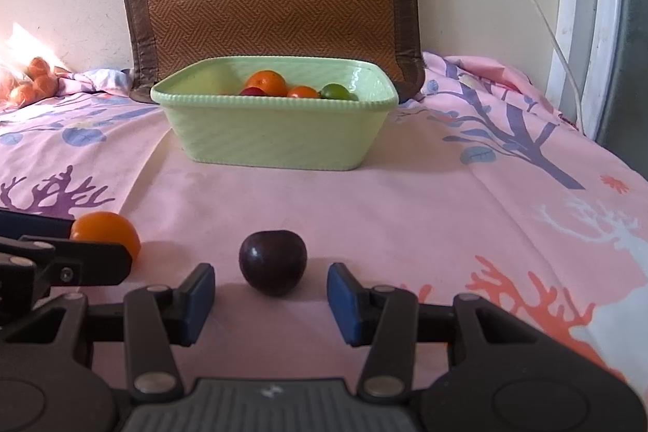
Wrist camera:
Q: Which way in the image, up or down, should the robot move the light green basket near <219, 125> to put it at the dark purple fruit near <273, 256>?
A: Down.
Q: Can you tell me if the dark purple fruit near <273, 256> is too wide for a gripper that opens to 0.01 meters? Write 1 for yes and 0 for no.
A: 1
Q: Looking at the dark purple fruit near <273, 256>, would the orange fruit near <270, 83> have to come closer to the camera or go farther from it to end up there?
A: Closer.
Q: Using the dark purple fruit near <273, 256> as the anchor, which vertical direction in the image is the orange fruit near <270, 83>? Answer up or down.
A: Up.
Q: Would carrying the light green basket near <219, 125> to the dark purple fruit near <273, 256> move it farther from the camera or closer to the camera?
A: Closer.
Q: With the gripper camera fixed, should the light green basket near <219, 125> be shifted right or left to centre it horizontally?
A: Right.
